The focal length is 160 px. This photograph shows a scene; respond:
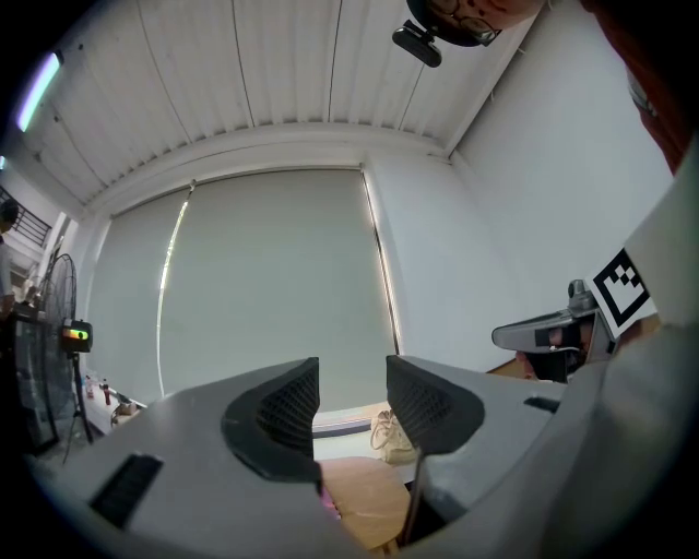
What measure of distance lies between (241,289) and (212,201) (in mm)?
962

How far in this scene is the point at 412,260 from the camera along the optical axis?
1.005m

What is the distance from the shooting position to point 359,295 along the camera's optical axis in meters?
1.107

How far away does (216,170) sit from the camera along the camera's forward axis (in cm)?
119.1

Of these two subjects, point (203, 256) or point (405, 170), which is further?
point (405, 170)

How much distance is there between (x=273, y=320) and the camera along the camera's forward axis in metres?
0.973

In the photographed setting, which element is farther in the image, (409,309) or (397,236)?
(397,236)

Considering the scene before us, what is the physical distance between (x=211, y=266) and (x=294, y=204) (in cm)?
80.9

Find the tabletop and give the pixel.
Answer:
[372,498]

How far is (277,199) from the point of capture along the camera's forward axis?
4.132 ft

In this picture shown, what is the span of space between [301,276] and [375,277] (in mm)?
507

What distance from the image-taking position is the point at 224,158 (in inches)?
45.15

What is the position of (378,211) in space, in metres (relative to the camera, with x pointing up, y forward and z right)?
(0.531, 1.263, 0.220)

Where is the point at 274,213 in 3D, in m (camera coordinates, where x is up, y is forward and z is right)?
(0.515, 1.212, -0.612)

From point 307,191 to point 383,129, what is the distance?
107.3cm

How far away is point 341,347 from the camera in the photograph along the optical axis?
0.984 m

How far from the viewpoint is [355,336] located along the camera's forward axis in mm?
1018

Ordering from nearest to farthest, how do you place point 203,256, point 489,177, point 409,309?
point 409,309 < point 203,256 < point 489,177
